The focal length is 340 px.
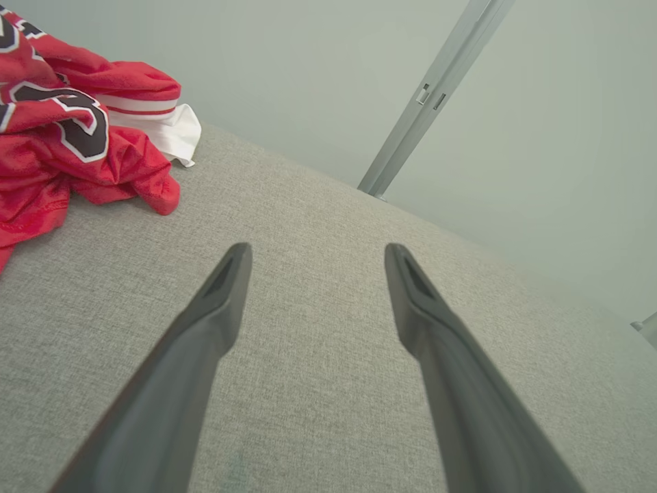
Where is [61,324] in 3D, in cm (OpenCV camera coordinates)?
(-13.4, 4.0, 15.7)

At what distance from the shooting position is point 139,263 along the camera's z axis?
20.0cm

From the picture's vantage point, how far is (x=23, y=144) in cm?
16.2

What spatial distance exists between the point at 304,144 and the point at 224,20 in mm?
231

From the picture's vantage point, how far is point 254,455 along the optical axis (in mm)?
162

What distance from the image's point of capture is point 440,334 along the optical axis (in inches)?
3.13

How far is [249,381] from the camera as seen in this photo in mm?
184

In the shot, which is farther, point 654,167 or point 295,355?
point 654,167

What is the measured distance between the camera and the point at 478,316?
0.330 metres

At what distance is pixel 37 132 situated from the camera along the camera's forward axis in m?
0.173

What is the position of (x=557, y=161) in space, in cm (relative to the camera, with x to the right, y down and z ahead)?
(42.1, -15.6, 63.1)

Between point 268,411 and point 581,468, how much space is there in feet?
0.795

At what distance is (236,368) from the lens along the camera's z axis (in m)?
0.186

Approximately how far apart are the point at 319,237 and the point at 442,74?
40.9cm

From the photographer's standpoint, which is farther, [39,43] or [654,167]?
[654,167]

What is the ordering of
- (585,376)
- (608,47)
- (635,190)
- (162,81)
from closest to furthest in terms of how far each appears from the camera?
(162,81) < (585,376) < (608,47) < (635,190)

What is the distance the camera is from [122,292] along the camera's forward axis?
18.3 centimetres

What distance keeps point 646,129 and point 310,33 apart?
0.606 metres

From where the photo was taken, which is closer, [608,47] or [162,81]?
[162,81]

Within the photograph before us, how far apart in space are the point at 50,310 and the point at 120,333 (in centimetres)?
3.6

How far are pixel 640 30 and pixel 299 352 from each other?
2.265 feet

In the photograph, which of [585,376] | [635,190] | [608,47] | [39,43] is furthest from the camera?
[635,190]

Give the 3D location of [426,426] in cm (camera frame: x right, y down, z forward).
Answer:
(6.2, 11.4, 21.7)
